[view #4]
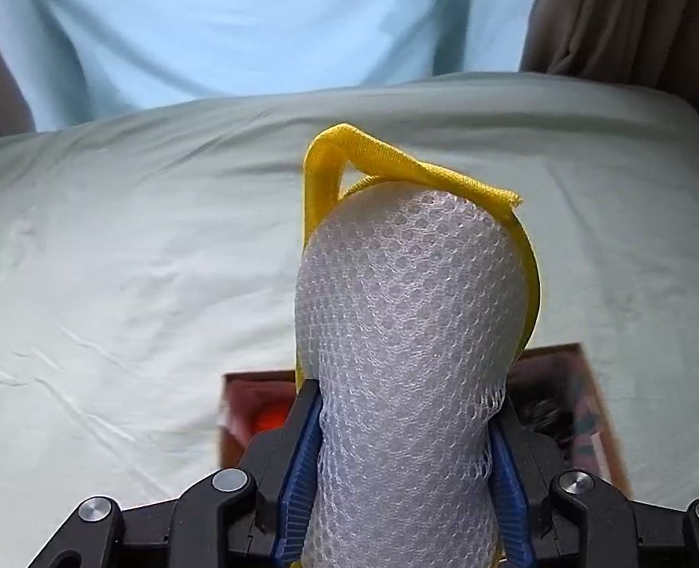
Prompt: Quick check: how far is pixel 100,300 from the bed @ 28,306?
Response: Looks like 5.0 in.

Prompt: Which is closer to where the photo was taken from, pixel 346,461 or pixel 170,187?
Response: Pixel 346,461 is in front.

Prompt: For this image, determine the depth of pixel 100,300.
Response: I'd estimate 20.4 in.

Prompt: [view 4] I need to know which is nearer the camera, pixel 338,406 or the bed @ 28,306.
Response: Pixel 338,406 is closer.

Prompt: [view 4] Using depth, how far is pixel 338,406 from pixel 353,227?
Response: That's roughly 1.6 in.

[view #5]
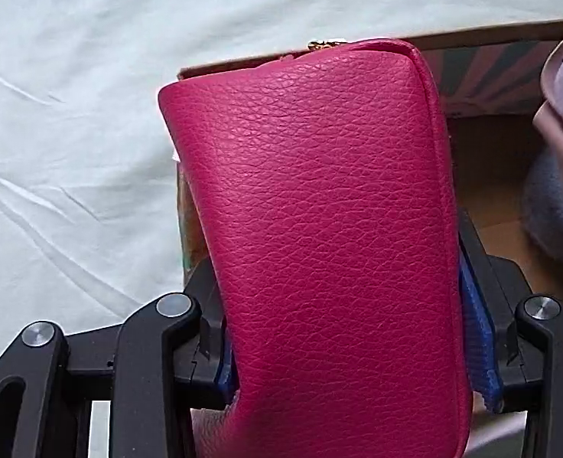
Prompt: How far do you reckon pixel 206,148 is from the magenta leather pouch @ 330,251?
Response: It's about 1.3 in.

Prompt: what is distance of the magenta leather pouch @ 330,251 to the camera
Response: Depth: 3.5 in.

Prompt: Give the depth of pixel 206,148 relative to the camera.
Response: Roughly 3.8 in.

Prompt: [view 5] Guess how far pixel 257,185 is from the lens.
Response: 3.6 in from the camera.

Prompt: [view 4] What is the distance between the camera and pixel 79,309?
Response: Depth: 20.1 in.

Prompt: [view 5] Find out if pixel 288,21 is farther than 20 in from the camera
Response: Nope

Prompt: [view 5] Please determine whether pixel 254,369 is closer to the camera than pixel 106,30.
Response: Yep

